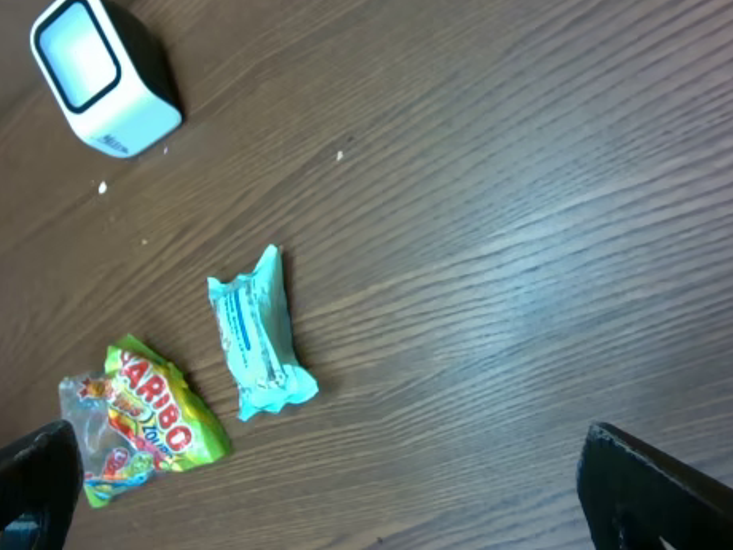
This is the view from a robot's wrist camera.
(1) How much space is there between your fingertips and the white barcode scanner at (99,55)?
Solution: roughly 45.0 cm
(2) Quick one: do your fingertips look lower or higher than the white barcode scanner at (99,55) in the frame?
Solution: lower
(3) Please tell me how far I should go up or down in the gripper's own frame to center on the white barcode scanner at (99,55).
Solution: up: 4.9 cm
